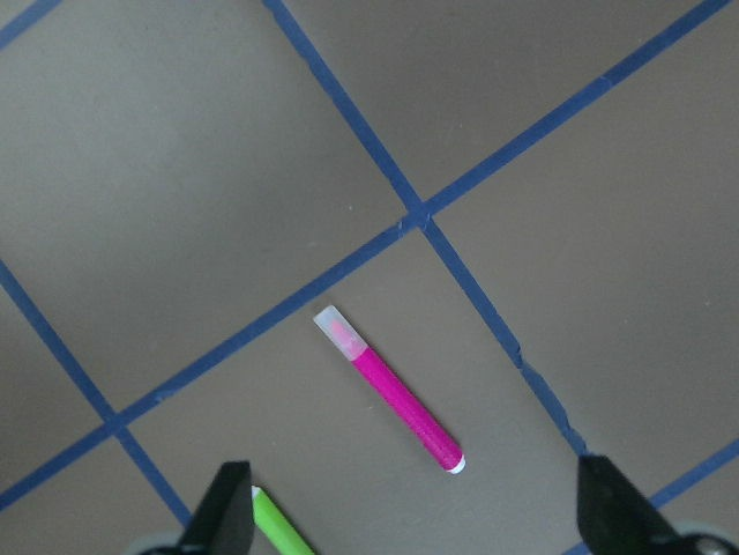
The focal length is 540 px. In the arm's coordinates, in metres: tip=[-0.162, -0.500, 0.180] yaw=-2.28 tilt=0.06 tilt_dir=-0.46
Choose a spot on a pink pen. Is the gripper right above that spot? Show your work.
Pink pen: at (437, 442)
Going straight down, the gripper lands at: (396, 353)
Offset right in the picture ~ 0.025 m
Offset up in the picture ~ -0.055 m
Picture right, in the arm's axes = (cos(yaw), sin(yaw)) = (cos(-2.28), sin(-2.28)) = (-0.651, -0.759)
Picture up, in the arm's axes = (-sin(yaw), cos(yaw)) = (0.759, -0.651)
Move = offset right * picture right + offset up * picture up = 0.025 * (-0.651, -0.759) + (-0.055) * (0.759, -0.651) = (-0.058, 0.017) m
Goal = tip + move = (-0.162, -0.500) + (-0.058, 0.017) = (-0.220, -0.483) m
Distance to move = sqrt((-0.058)**2 + 0.017**2) = 0.060 m
Lined up (within 0.02 m)? 0.060 >= 0.02, so no
